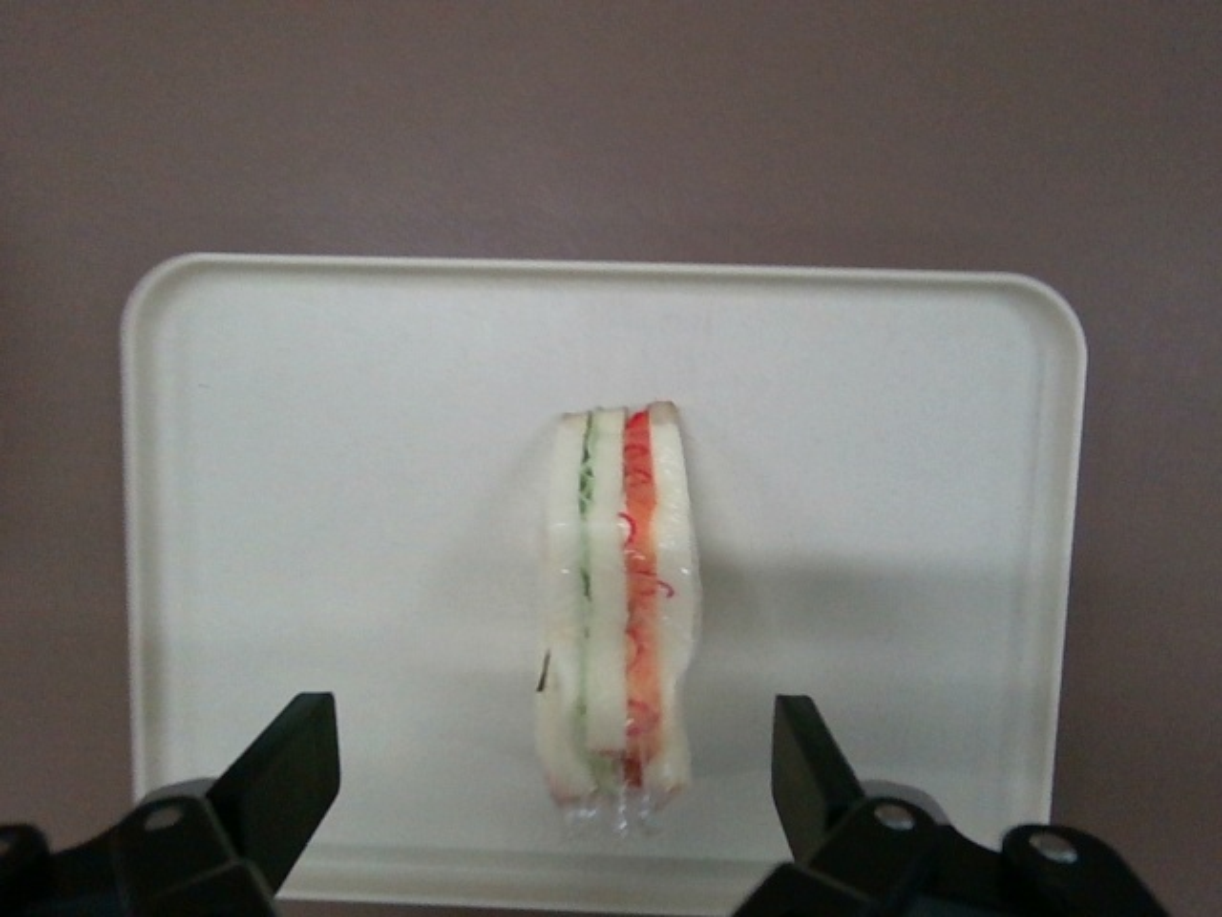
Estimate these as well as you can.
foreground pick, the tray vs the sandwich - the sandwich
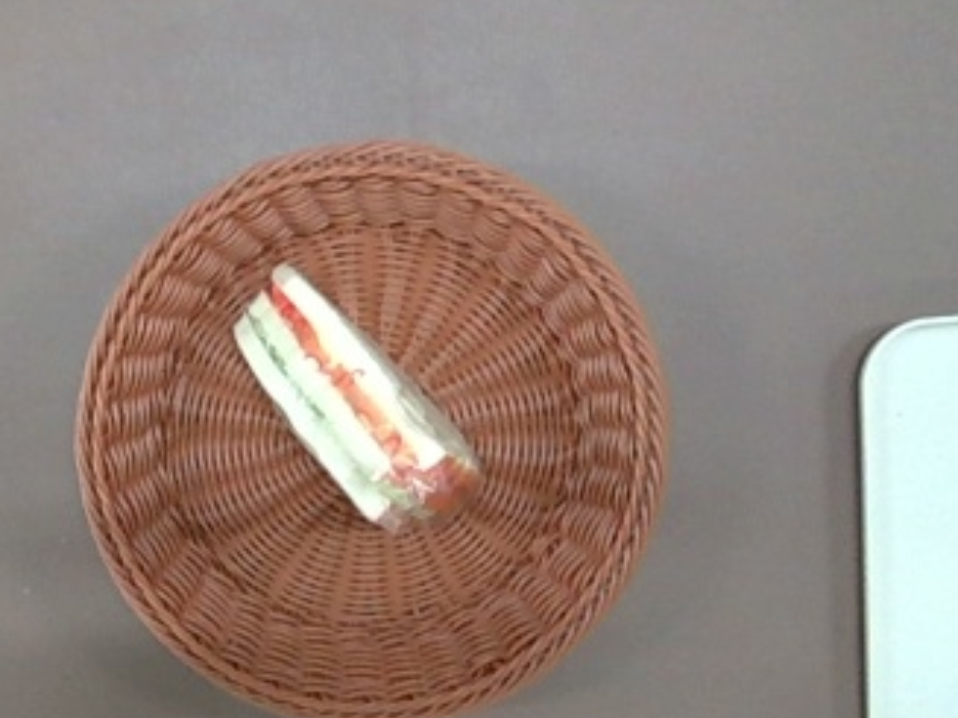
foreground pick, the sandwich vs the round reddish-brown basket - the sandwich
